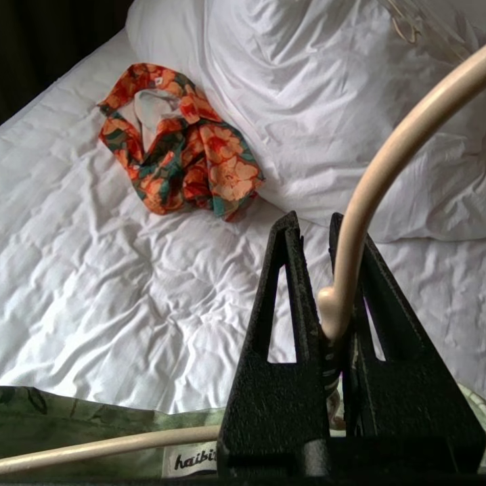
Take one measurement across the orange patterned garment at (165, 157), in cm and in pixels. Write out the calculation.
Actual span ≈ 22.8 cm
Endpoints: (132, 187), (216, 112)
Span in the image = √((216 − 132)² + (187 − 112)²) = 113 px
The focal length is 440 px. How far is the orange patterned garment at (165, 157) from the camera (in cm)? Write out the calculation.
Depth = focal length × actual span ÷ span in the image = 440 × 22.8 ÷ 113 = 88.8 cm
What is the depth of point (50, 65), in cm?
170.3
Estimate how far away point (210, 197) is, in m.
0.85
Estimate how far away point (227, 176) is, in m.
0.84
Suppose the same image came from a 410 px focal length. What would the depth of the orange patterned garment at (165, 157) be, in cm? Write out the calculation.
Depth = focal length × actual span ÷ span in the image = 410 × 22.8 ÷ 113 = 82.7 cm
